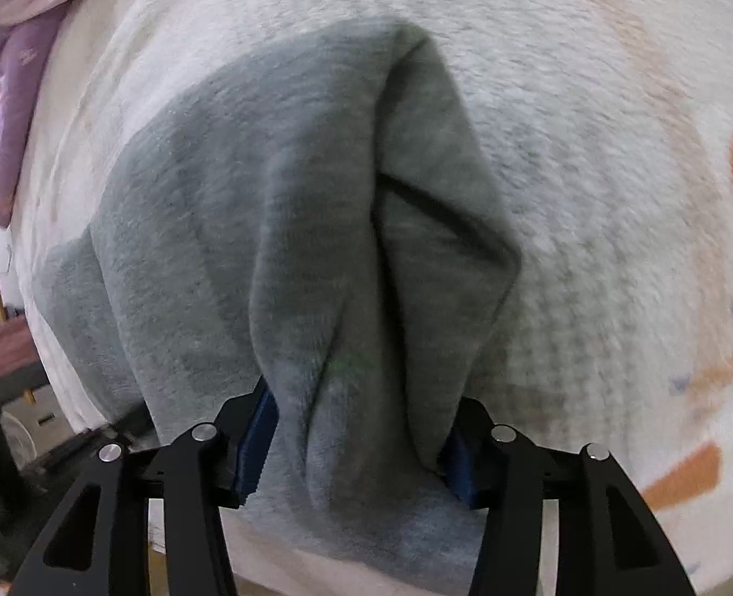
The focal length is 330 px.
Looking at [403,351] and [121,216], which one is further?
[121,216]

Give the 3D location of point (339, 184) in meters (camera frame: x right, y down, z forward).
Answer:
(-0.007, -0.031, 0.087)

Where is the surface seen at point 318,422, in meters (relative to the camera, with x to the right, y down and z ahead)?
(-0.014, 0.037, 0.092)

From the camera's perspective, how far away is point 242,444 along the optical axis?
82mm

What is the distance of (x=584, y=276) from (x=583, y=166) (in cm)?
4.2

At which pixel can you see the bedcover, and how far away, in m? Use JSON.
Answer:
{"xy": [594, 97], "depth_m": 0.085}

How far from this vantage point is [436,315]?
0.092 meters

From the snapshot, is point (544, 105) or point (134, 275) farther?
point (134, 275)

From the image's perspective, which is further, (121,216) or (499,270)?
(121,216)

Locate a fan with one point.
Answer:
(19,443)

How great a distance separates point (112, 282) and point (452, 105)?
6.93 inches

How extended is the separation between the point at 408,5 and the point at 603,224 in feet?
0.409

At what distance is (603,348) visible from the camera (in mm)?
110

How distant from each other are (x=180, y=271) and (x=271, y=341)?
0.061 meters

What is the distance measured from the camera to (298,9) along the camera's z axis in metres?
0.118

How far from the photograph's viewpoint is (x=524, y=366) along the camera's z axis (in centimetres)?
12.5

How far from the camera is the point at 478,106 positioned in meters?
0.105

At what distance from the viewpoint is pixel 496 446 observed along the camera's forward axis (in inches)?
3.18

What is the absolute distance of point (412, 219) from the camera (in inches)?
3.57
